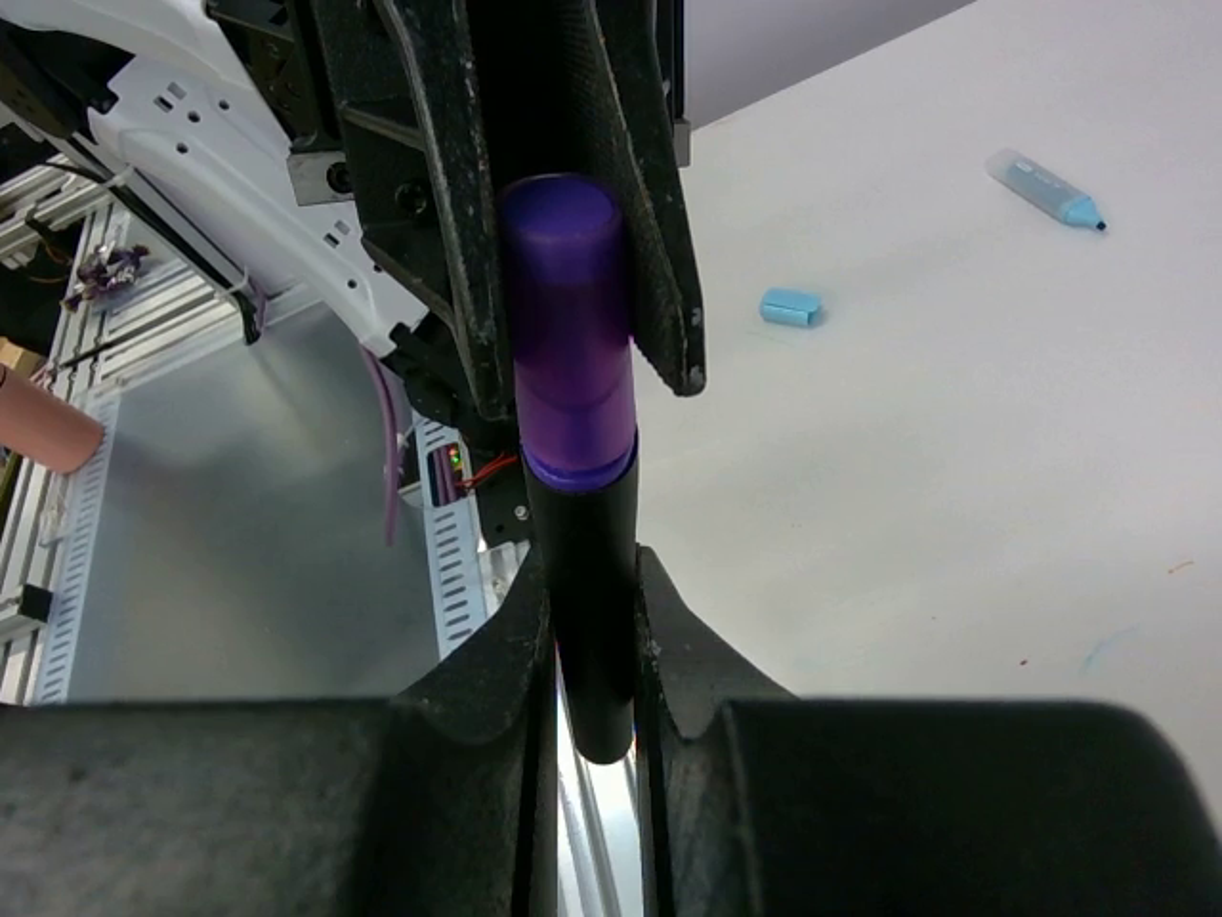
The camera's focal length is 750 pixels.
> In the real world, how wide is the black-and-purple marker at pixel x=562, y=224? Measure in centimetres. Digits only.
1.4
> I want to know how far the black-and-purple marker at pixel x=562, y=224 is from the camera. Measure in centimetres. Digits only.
7.7
